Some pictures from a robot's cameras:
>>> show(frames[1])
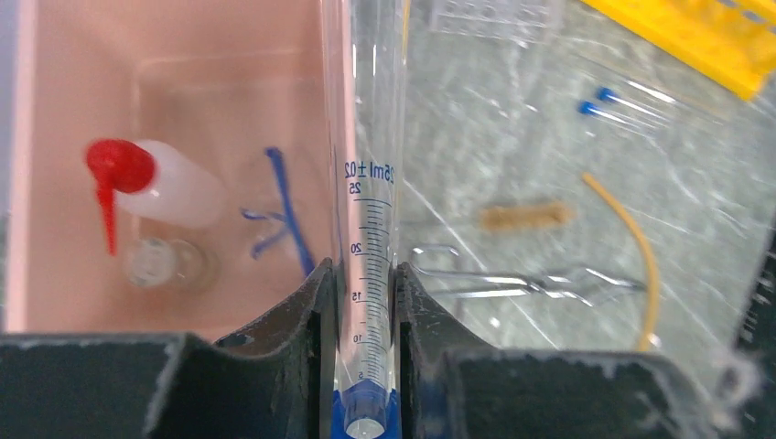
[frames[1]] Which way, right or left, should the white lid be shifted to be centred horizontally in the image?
right
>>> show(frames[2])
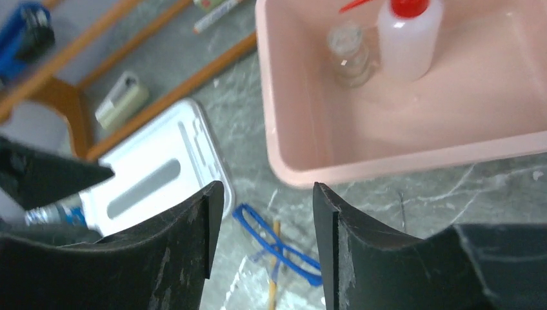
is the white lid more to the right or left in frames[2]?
left
